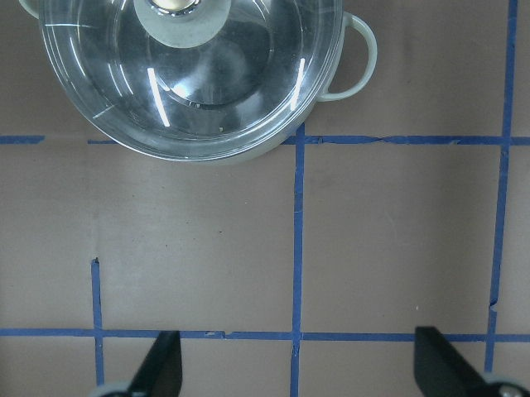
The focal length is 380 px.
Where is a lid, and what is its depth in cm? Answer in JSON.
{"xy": [191, 74], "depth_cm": 41.3}
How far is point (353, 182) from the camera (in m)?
0.448
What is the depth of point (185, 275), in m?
0.463
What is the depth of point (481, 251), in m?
0.454
